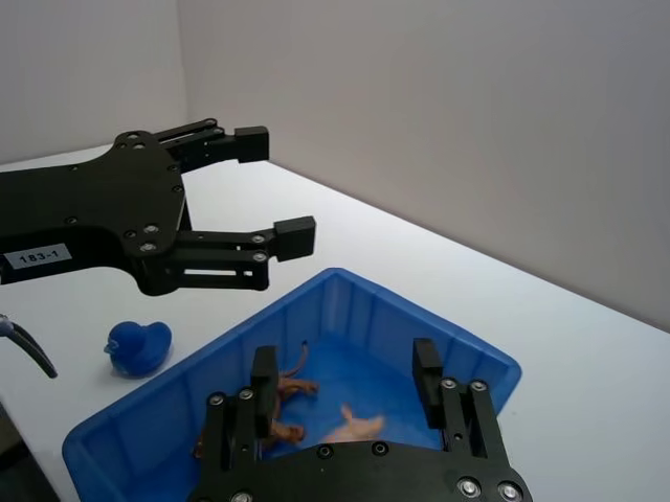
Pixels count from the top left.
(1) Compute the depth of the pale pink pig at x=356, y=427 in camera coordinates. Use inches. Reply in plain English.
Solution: It's roughly 12.1 in from the lens.
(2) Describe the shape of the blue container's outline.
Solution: Rectangular with rounded corners
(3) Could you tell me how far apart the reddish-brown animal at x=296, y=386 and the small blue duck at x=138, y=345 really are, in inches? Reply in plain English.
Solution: That's roughly 5.2 in.
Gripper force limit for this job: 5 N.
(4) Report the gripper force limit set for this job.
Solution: 5 N
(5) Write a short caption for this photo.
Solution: Two black robot grippers hover around a blue bin holding toy animals, with a blue duck beside it.
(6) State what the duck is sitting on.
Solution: The white table
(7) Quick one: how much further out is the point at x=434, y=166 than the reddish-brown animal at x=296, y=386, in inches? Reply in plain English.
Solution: It's 8.9 in farther away.
